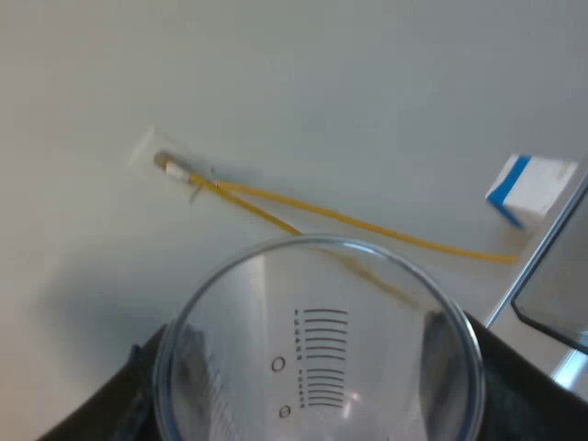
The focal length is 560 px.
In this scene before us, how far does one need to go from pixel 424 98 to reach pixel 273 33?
312 mm

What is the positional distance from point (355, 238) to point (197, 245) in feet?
0.988

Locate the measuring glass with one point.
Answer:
(317, 339)

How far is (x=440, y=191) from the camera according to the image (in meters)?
1.088

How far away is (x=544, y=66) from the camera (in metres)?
1.029

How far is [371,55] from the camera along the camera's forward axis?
1.005 metres

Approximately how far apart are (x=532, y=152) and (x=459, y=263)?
0.252m

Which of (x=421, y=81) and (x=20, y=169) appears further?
(x=421, y=81)

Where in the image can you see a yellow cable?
(368, 227)

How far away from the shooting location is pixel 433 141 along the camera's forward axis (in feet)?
3.566

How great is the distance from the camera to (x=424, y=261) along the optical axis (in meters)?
0.960

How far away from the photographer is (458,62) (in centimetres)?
106.1

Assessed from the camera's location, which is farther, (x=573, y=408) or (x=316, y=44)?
(x=316, y=44)

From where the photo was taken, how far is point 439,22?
1030 millimetres

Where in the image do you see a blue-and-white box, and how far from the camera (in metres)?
(531, 186), 0.736 metres

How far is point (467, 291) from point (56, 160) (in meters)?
0.669

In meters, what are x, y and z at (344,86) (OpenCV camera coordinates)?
(0.078, -0.266, 1.004)

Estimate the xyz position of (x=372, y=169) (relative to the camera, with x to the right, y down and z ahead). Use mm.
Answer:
(135, -124, 1059)

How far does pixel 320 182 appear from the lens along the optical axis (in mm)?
1034

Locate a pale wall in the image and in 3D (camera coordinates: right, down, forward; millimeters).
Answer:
[367, 84], at (121, -274, 1015)

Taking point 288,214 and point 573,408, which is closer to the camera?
point 573,408
